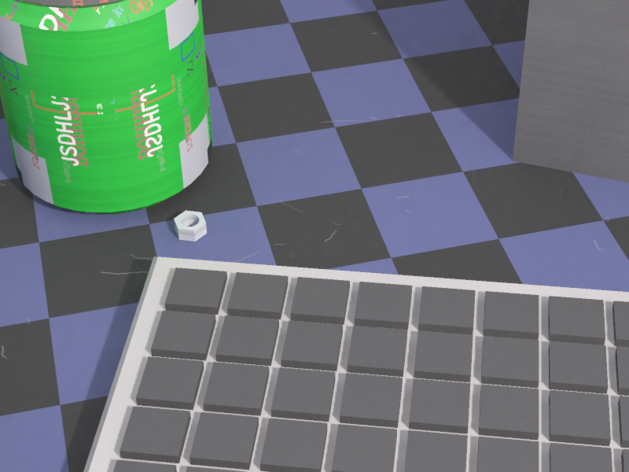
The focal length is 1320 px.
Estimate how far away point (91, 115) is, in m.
0.42
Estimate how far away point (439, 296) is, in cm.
39.6
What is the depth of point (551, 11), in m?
0.43
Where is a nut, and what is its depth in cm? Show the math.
Position in the image: (188, 221)
Edge pixels: (174, 227), (205, 224)
Apparent span = √((205 − 174)² + (227 − 224)²) = 31 px
Actual span ≈ 1.0 cm
Distance = focal length × actual span ÷ apparent span = 1320 × 1.0 ÷ 31 = 42.6 cm
